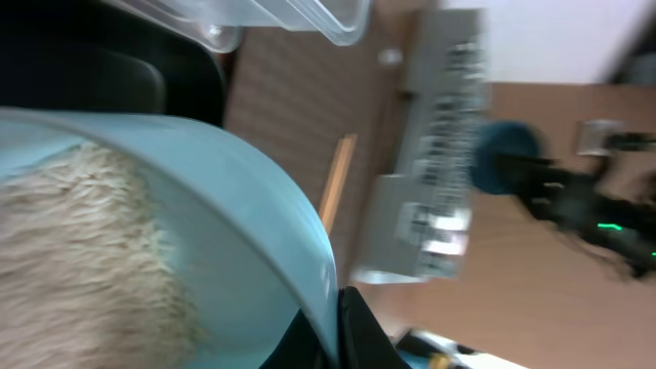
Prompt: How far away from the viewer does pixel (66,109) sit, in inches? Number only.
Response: 6.0

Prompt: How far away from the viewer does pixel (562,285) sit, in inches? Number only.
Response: 35.8

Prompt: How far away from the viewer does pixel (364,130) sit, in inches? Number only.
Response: 18.0

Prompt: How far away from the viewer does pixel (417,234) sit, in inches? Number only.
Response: 19.7

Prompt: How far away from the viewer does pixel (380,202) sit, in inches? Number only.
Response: 20.7

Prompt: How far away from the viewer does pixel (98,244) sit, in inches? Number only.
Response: 4.5

